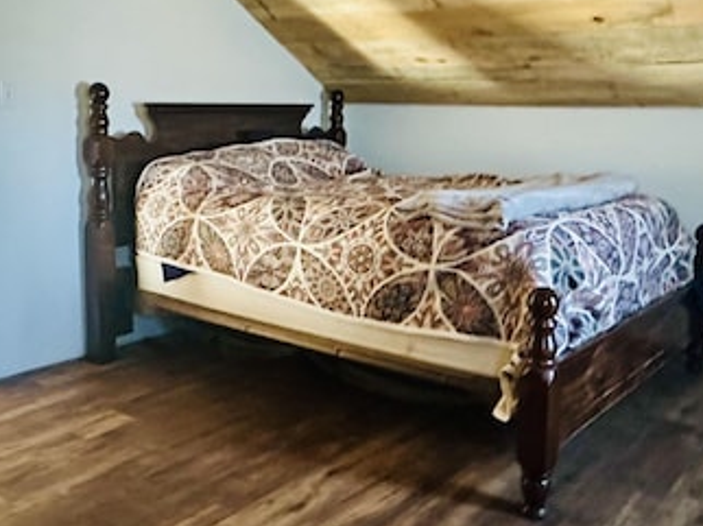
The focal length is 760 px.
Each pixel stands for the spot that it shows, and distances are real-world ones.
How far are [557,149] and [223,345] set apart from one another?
1988 mm

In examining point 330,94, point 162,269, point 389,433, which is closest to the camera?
point 389,433

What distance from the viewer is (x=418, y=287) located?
2.44 metres

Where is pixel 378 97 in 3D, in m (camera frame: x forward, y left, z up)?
(4.52, -0.17, 1.01)

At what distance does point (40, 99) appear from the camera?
10.3 feet

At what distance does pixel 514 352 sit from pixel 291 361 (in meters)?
1.54

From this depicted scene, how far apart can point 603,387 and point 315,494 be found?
0.99 m

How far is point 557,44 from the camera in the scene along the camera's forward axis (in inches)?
132

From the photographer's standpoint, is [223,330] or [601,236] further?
[223,330]

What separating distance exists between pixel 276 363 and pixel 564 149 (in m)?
1.85

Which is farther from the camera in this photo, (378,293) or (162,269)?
(162,269)

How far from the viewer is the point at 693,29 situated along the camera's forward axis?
2.95 metres

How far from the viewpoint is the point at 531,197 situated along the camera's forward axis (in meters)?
2.59

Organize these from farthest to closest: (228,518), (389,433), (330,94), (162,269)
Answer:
(330,94) → (162,269) → (389,433) → (228,518)

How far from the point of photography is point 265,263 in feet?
9.47

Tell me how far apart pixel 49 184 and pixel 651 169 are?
2.81 metres

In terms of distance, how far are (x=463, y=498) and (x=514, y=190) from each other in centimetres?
108

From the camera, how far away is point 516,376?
7.17 feet

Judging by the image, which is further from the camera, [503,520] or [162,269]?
[162,269]

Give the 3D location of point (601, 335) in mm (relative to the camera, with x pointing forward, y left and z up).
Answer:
(2437, -790, -221)

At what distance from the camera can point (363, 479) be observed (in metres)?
2.45

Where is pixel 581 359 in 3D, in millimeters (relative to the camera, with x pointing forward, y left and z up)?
(2335, -695, -283)

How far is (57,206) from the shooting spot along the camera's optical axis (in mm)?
3285
